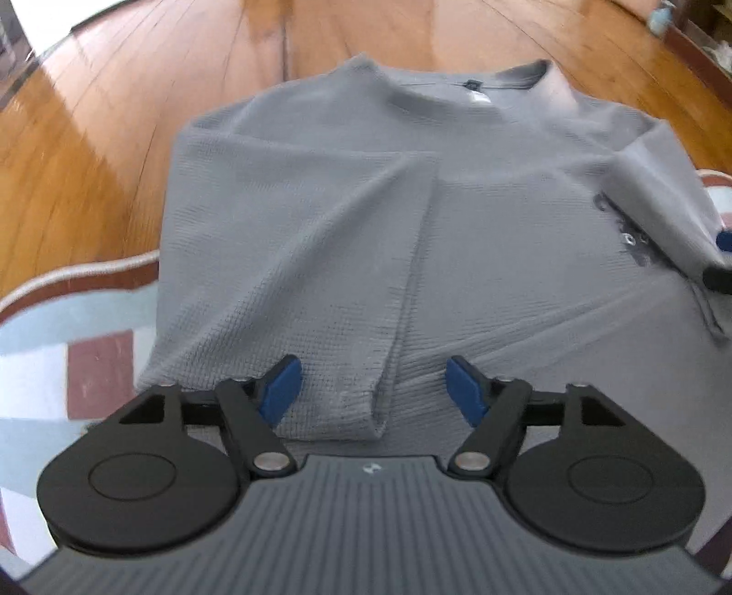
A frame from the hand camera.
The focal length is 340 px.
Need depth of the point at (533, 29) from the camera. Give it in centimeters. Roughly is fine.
38 centimeters.
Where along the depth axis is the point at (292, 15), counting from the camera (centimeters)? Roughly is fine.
37 centimeters.
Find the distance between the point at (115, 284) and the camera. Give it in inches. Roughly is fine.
8 inches.
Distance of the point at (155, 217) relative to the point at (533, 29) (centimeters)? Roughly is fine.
58 centimeters.
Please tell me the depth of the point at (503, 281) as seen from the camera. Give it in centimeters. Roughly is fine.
18 centimeters.
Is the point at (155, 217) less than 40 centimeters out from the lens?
Yes.
